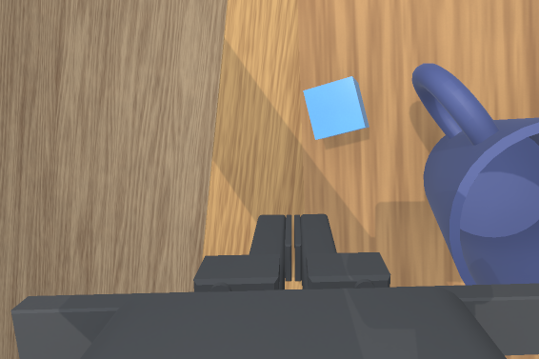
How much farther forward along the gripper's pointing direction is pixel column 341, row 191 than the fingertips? 7.5 cm
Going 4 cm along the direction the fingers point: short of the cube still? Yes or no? yes
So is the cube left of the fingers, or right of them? right
